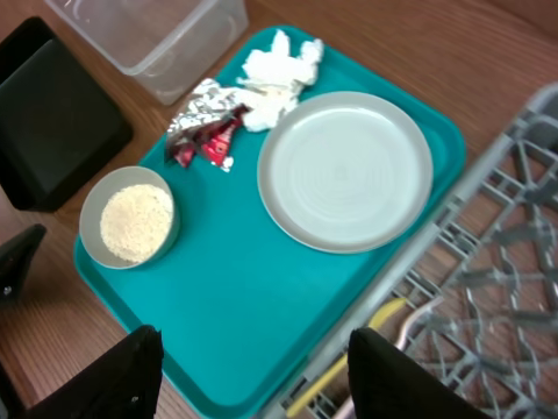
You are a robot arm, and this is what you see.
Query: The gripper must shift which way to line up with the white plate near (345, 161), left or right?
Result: right
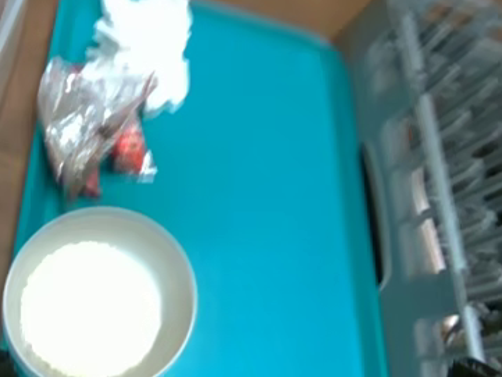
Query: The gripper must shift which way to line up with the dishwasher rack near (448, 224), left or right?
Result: right
